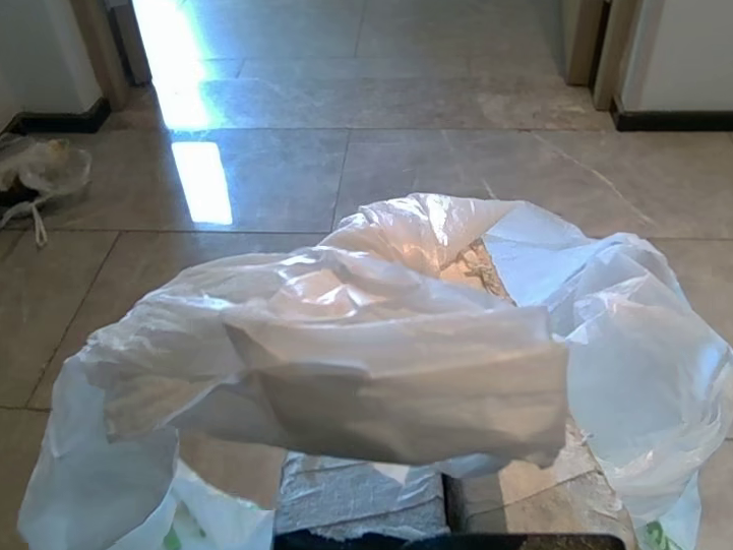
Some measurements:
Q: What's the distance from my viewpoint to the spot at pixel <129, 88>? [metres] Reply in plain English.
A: 1.68 m or so.
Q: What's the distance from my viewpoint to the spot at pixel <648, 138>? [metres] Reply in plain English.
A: 1.42 m or so.
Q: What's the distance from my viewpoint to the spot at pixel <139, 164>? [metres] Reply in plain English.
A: 1.44 m or so.
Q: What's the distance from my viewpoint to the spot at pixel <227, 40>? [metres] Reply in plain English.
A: 1.91 m or so.
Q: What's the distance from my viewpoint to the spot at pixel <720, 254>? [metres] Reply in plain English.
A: 1.14 m or so.
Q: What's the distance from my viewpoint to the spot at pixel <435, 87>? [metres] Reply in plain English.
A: 1.63 m or so.
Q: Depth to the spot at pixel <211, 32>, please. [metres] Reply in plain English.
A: I'd say 1.95 m.
